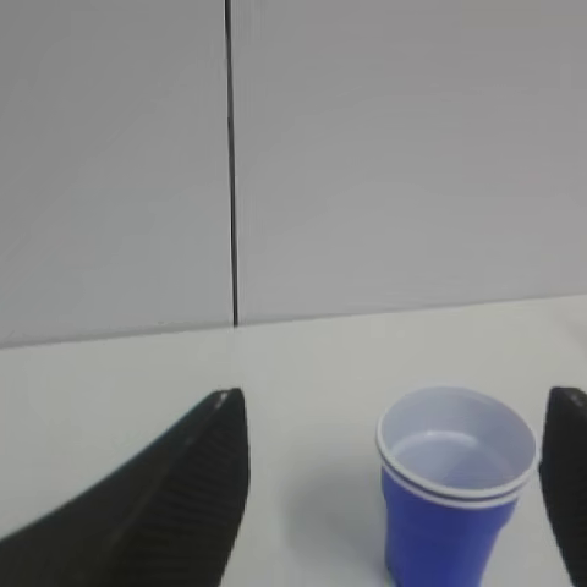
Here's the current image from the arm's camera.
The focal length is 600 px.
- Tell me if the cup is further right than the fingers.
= yes
